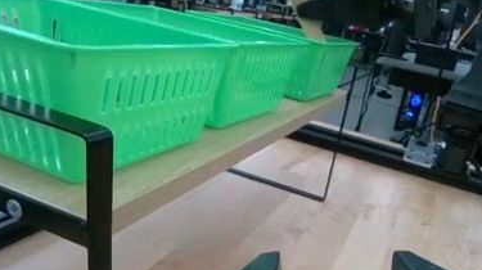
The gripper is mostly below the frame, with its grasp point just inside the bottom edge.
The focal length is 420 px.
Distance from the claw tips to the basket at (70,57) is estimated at 109 mm.
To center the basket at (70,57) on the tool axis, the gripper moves 86 mm to the left and 51 mm up.
